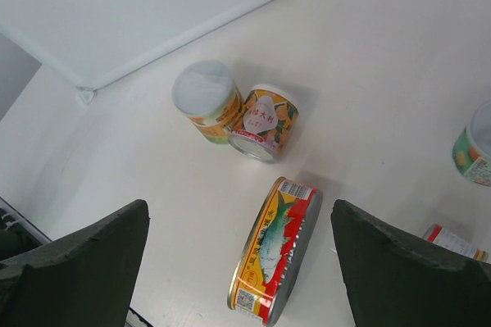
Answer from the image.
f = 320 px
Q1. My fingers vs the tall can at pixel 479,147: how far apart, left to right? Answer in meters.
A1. 0.208 m right

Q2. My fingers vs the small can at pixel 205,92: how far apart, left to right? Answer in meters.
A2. 0.041 m left

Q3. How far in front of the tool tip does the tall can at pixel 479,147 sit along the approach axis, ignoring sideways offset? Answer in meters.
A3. 0.106 m

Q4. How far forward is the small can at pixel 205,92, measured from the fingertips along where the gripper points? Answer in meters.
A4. 0.218 m

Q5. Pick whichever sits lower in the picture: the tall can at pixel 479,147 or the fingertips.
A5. the fingertips

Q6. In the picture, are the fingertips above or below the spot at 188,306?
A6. above

